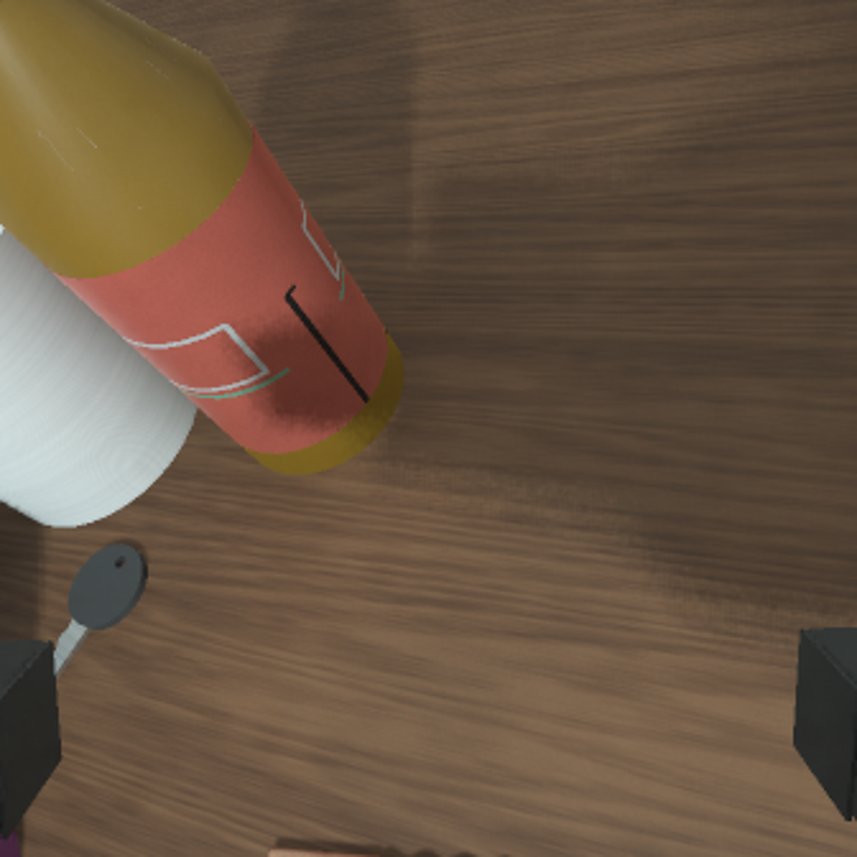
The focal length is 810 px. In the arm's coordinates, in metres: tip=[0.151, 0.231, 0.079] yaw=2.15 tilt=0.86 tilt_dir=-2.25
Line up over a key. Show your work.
Key: at (100, 598)
Where the gripper would land if it went straight down: (571, 794)
Error right in the picture ~ -0.143 m
Error up in the picture ~ 0.063 m
Picture right, in the arm's axes = (cos(yaw), sin(yaw)) = (cos(2.15), sin(2.15)) = (-0.547, 0.837)
Picture up, in the arm's axes = (-sin(yaw), cos(yaw)) = (-0.837, -0.547)
Move = error right * picture right + error up * picture up = -0.143 * (-0.547, 0.837) + 0.063 * (-0.837, -0.547) = (0.025, -0.154) m
New position = tip + move = (0.151, 0.231) + (0.025, -0.154) = (0.176, 0.077) m
Length of the move = sqrt(0.025**2 + (-0.154)**2) = 0.156 m
Already lined up (within 0.02 m)? 0.156 >= 0.02, so no
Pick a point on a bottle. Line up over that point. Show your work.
Bottle: at (141, 184)
Where the gripper would land if it went straight down: (571, 794)
Error right in the picture ~ -0.056 m
Error up in the picture ~ 0.101 m
Picture right, in the arm's axes = (cos(yaw), sin(yaw)) = (cos(2.15), sin(2.15)) = (-0.547, 0.837)
Picture up, in the arm's axes = (-sin(yaw), cos(yaw)) = (-0.837, -0.547)
Move = error right * picture right + error up * picture up = -0.056 * (-0.547, 0.837) + 0.101 * (-0.837, -0.547) = (-0.054, -0.102) m
New position = tip + move = (0.151, 0.231) + (-0.054, -0.102) = (0.097, 0.129) m
Length of the move = sqrt((-0.054)**2 + (-0.102)**2) = 0.115 m
Already lined up (within 0.02 m)? 0.115 >= 0.02, so no
